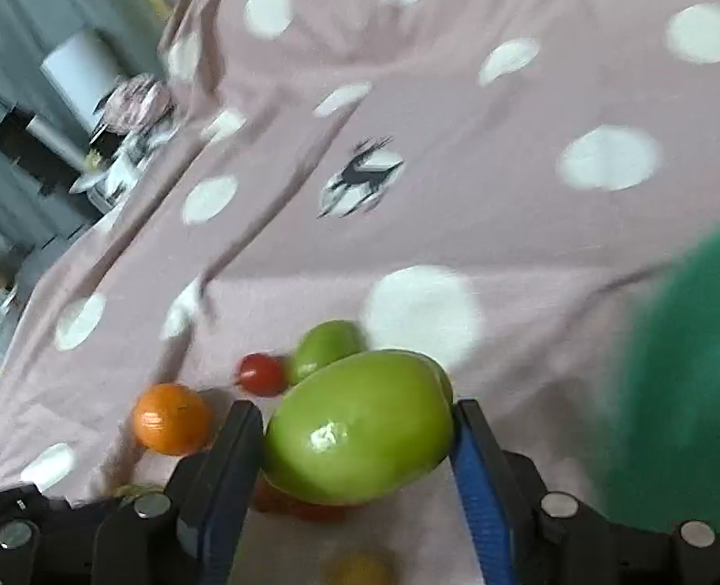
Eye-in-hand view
How far away does the orange at (171, 420) sit from the point where this was shot? Not visible? Then just say 'skip'. -> About 26.1 centimetres.
What distance separates the spot at pixel (160, 10) from the camera? -> Somewhere near 100.5 centimetres.
Identify the one closer to the camera: the spot at pixel (672, 433) or the spot at pixel (633, 27). -> It looks like the spot at pixel (672, 433) is nearer.
